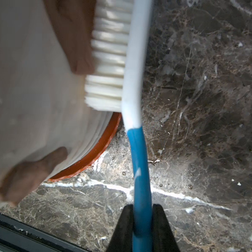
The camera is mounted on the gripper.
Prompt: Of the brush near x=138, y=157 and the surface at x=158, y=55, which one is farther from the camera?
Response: the surface at x=158, y=55

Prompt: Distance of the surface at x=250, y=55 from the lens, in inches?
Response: around 5 inches

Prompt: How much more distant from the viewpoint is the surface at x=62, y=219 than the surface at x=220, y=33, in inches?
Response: around 3 inches

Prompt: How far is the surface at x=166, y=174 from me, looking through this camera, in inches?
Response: around 7 inches

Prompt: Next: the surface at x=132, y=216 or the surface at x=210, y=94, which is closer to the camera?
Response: the surface at x=132, y=216

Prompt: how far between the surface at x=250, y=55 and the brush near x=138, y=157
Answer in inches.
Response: around 6 inches

